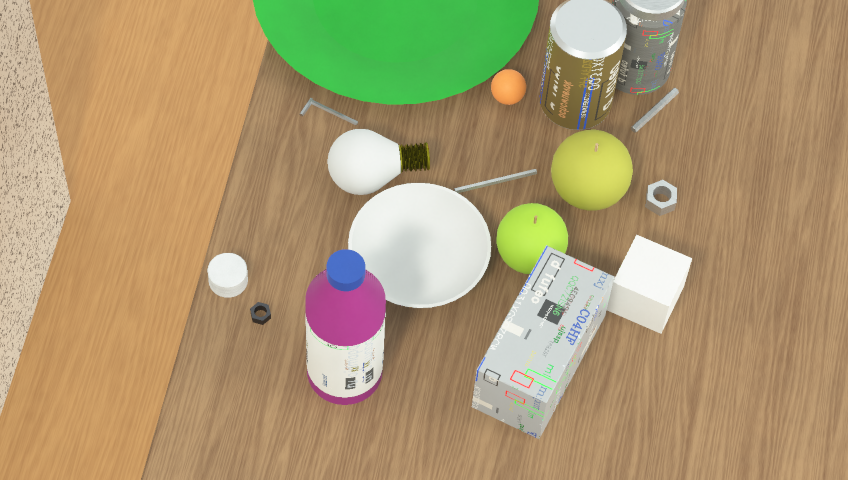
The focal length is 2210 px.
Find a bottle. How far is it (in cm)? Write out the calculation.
Position in the image: (345, 330)
Edges: (306, 327), (384, 327)
Span in pixels = 384 - 306 = 78 px
Physical span ≈ 6.2 cm
Distance = focal length * physical span / span in pixels = 2210 * 6.2 / 78 = 175.7 cm
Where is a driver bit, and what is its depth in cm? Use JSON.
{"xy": [495, 181], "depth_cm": 195.0}
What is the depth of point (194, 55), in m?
2.964
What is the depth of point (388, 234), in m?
1.919
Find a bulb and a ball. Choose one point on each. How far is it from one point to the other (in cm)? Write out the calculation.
Bulb: at (372, 160), depth ≈ 190.0 cm
Ball: at (508, 87), depth ≈ 197.0 cm
Gap in the image plane ≈ 13.7 cm
Depth gap = 197.0 - 190.0 = 7.0 cm
Distance = sqrt(gap in the image plane^2 + depth gap^2) = sqrt(13.7^2 + 7.0^2) = 15.4 cm
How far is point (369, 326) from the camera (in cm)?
173.5
